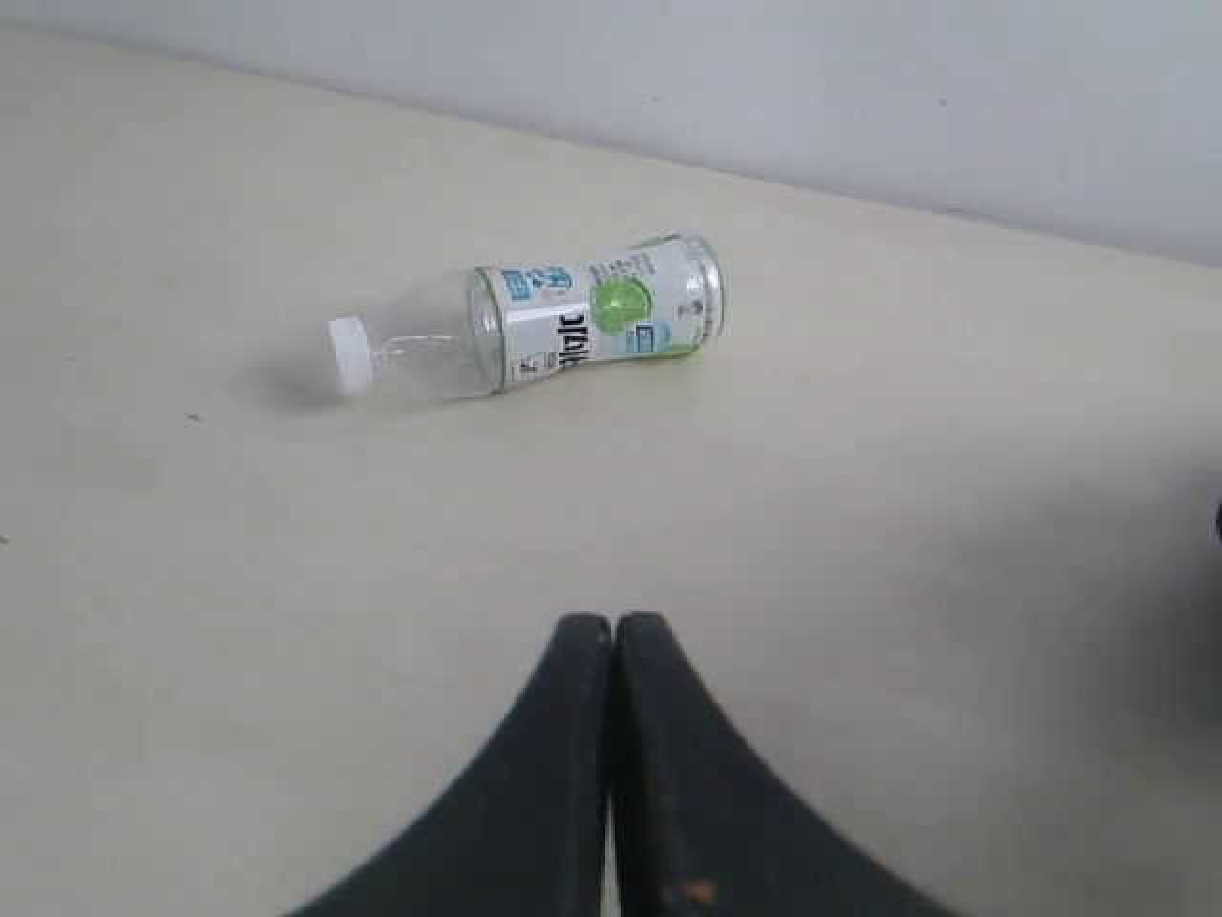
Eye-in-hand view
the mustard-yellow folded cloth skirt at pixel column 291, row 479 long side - not found
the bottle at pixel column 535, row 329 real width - 0.061 m
